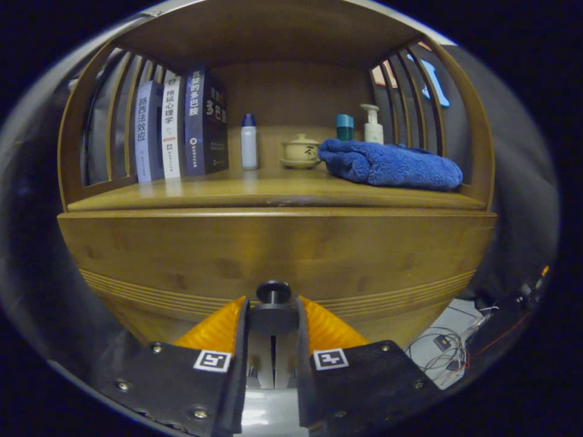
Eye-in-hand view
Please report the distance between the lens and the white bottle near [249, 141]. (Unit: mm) Roughly 362 mm.
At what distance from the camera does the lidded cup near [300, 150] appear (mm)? Looks like 357 mm.
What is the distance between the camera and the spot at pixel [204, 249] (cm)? Looks like 12.9 cm.
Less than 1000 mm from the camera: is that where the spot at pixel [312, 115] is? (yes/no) yes
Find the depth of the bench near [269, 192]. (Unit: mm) Maybe 141 mm.
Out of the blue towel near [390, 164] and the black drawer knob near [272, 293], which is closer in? Going with the black drawer knob.
